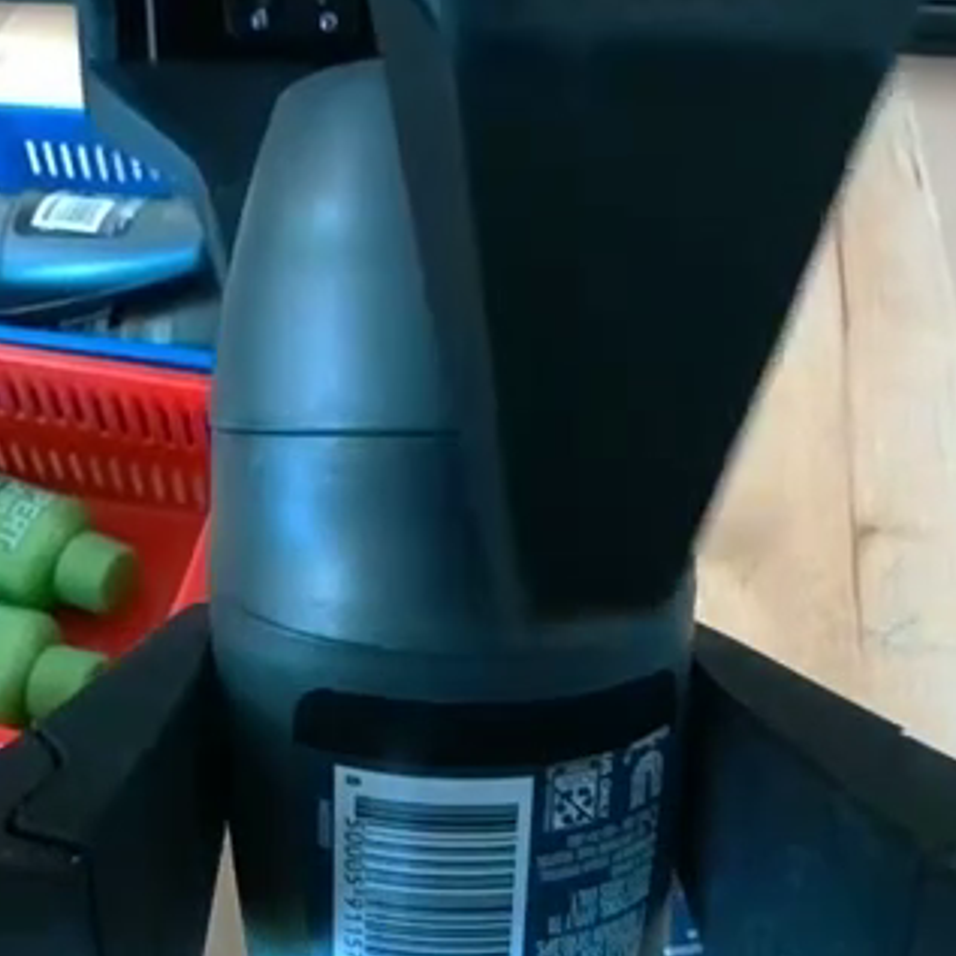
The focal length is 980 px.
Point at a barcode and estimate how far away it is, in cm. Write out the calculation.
Pixel: (429, 864)
Edges: (334, 887), (524, 894)
Span in pixels = sqrt((524 - 334)^2 + (894 - 887)^2) = 190 px
True span: about 1.6 cm
Depth = focal length * true span / span in pixels = 980 * 1.6 / 190 = 8.3 cm
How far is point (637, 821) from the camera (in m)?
0.083
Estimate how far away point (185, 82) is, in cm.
14.8
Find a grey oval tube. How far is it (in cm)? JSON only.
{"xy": [429, 502], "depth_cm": 7.6}
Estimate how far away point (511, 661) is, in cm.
7.6
